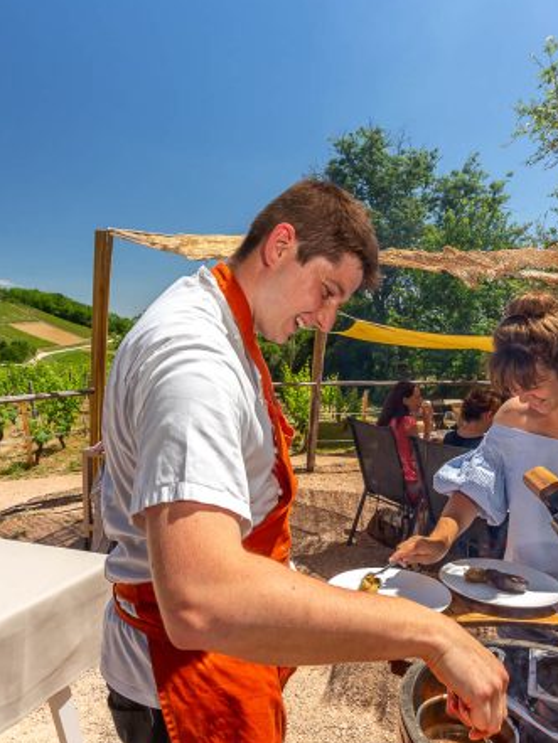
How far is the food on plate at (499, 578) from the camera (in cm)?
165.9
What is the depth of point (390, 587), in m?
1.669
